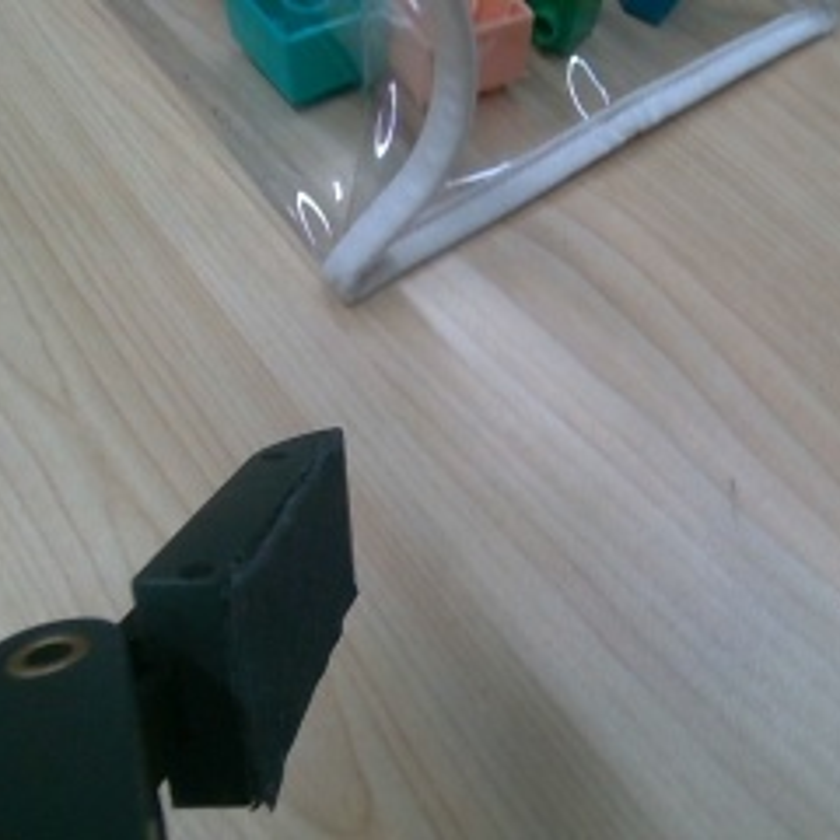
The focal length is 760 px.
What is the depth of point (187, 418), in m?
0.162
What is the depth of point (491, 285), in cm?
19.0
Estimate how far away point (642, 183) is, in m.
0.214
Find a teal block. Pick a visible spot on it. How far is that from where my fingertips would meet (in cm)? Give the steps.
Where the fingertips would meet: pixel (598, 464), depth ≈ 11.2 cm
Teal block: pixel (306, 40), depth ≈ 18.9 cm
Forward = object depth − fingertip depth = 18.9 − 11.2 = 7.7 cm
Right of the fingertips ≈ -6.6 cm
Down from the fingertips ≈ -10.1 cm
Distance = √(forward² + right² + down²) = √(7.7² + (-6.6)² + (-10.1)²) = 14.3 cm
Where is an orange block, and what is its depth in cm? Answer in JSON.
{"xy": [498, 40], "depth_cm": 21.1}
